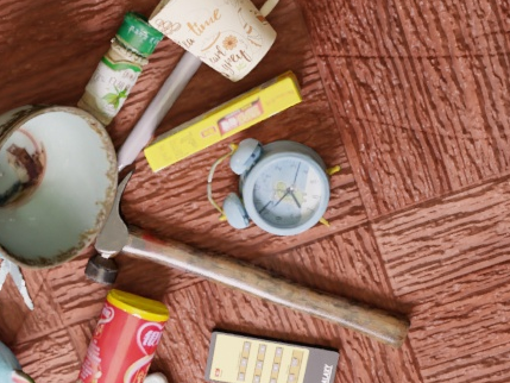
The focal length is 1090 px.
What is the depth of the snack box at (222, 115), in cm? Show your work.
Endpoints: (146, 160), (298, 84)
Real size ≈ 16.0 cm
Size in the image = sqrt((298 - 146)^2 + (160 - 84)^2) = 170 px
Distance = focal length * real size / size in the image = 1090 * 16.0 / 170 = 102.6 cm
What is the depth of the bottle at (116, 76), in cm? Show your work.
Endpoints: (147, 20), (92, 114)
Real size ≈ 10.4 cm
Size in the image = sqrt((147 - 92)^2 + (114 - 20)^2) = 109 px
Distance = focal length * real size / size in the image = 1090 * 10.4 / 109 = 104.0 cm
